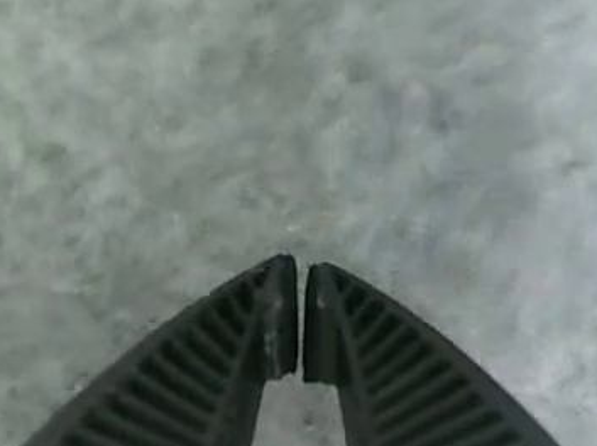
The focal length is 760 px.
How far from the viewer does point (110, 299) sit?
137mm

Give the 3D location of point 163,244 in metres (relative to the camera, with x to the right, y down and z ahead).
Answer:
(-0.023, 0.004, 0.135)

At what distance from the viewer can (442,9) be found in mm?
128

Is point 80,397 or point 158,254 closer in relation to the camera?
point 80,397

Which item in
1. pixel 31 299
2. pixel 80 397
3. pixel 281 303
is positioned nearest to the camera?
pixel 80 397

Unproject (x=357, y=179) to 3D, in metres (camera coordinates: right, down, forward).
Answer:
(0.010, -0.008, 0.133)

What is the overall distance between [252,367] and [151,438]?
23 mm

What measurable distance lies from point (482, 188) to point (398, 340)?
0.127ft

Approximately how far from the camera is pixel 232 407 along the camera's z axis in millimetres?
101

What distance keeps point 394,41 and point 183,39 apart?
3.6 centimetres

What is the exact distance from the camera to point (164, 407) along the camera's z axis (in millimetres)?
97

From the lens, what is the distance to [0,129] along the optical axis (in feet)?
0.43

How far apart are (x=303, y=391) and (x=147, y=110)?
57 millimetres

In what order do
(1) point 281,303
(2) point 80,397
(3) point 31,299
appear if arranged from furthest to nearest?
1. (3) point 31,299
2. (1) point 281,303
3. (2) point 80,397

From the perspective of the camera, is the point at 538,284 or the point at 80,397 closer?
the point at 80,397

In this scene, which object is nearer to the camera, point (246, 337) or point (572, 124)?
point (246, 337)

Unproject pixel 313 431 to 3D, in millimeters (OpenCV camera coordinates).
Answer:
(3, 37, 141)

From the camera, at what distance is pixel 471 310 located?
13.7 cm

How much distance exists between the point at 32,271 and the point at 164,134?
0.03 m

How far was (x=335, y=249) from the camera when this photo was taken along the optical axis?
135 millimetres

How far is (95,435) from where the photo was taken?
0.299 ft

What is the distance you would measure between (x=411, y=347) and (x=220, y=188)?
0.151 feet

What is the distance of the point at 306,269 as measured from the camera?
0.14 metres
